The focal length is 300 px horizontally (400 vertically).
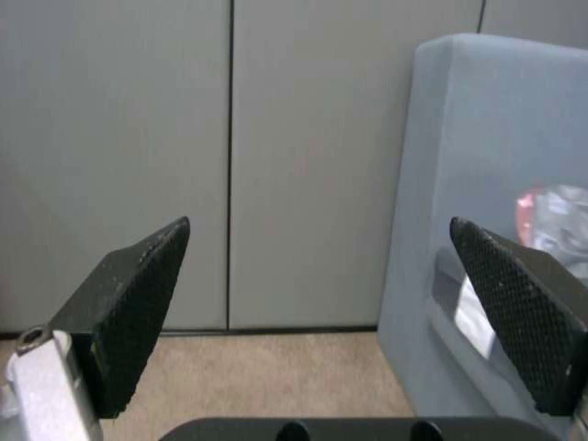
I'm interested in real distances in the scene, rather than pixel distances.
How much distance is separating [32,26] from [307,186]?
572mm

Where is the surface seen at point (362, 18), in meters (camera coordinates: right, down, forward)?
(0.140, -0.311, 0.615)

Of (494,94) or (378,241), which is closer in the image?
(494,94)

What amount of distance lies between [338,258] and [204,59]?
0.469 metres

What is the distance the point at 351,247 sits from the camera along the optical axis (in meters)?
0.771

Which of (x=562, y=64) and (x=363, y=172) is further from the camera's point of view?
(x=363, y=172)

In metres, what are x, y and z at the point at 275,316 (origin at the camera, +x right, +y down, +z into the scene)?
(-0.052, 0.197, 0.802)

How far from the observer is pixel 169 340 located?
0.747 meters

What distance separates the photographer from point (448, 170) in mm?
559

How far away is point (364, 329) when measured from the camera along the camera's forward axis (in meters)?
0.851

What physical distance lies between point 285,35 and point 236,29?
97 millimetres

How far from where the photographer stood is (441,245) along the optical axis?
0.592 m

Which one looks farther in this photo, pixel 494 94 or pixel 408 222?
pixel 408 222

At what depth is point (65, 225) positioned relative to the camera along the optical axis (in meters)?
0.650

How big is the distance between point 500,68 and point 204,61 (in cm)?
54.7

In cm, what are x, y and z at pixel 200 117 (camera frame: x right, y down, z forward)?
(-19.9, -16.1, 63.2)

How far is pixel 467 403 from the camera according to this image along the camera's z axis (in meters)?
0.490

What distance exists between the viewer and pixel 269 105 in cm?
64.4

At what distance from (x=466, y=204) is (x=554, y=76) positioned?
0.733 feet

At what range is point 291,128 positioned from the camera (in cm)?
66.5

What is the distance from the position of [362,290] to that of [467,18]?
0.534 metres
